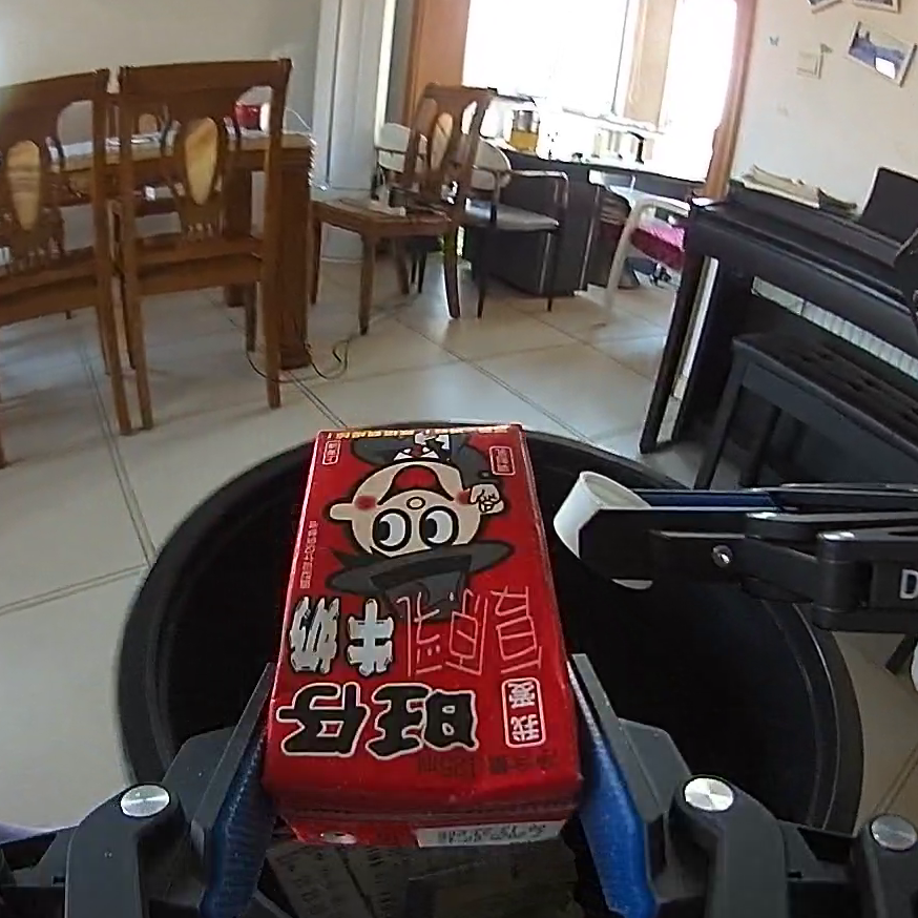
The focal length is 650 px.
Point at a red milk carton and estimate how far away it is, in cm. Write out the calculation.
Pixel: (425, 622)
Edge pixels: (279, 639), (561, 630)
Apparent span = √((561 − 279)² + (639 − 630)²) = 282 px
Actual span ≈ 4.7 cm
Distance = focal length × actual span / apparent span = 650 × 4.7 / 282 = 10.8 cm
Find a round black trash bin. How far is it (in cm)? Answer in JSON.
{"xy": [192, 595], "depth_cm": 20.9}
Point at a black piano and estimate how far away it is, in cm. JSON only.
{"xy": [808, 319], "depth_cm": 145.1}
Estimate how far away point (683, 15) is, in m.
3.320
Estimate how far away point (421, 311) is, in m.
2.664
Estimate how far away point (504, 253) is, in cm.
284.8
